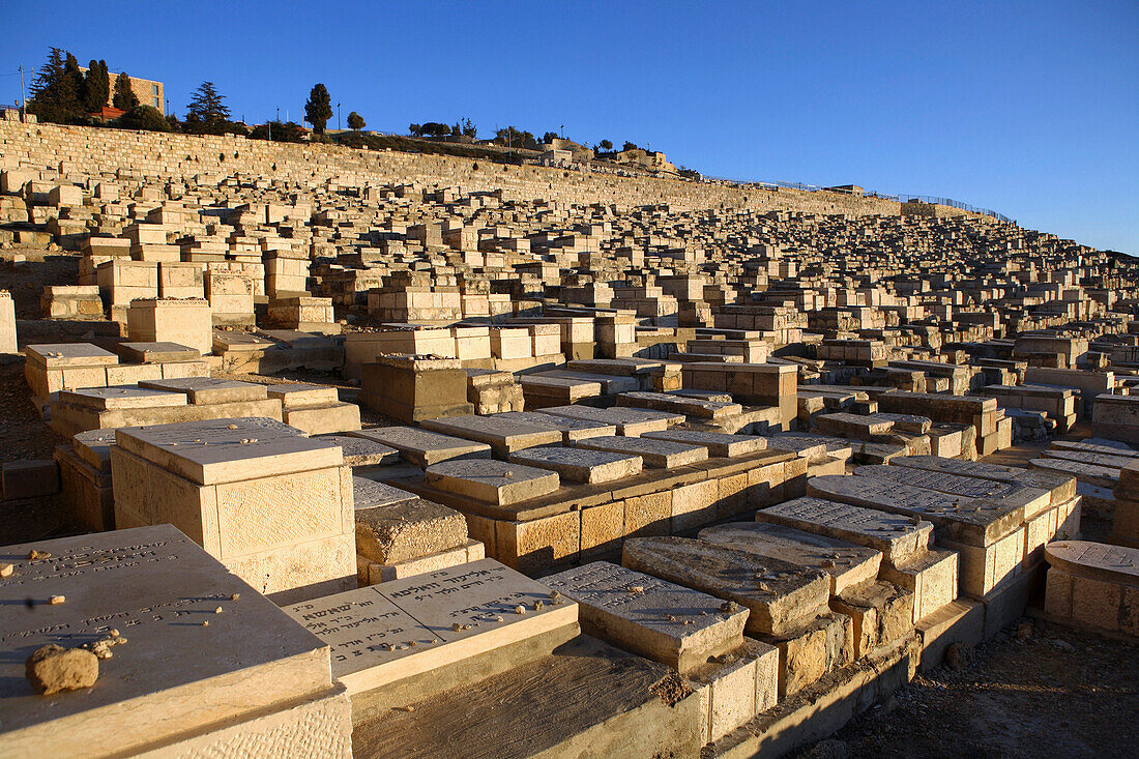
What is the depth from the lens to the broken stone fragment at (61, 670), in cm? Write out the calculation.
Opposite edges: (25, 674), (98, 660)
Actual size across the line of sight ≈ 16.6 cm
Apparent size = √((98 - 25)² + (674 - 660)²) = 74 px
Focal length ≈ 740 px
Depth = focal length · actual size / apparent size = 740 · 16.6 / 74 = 166.0 cm
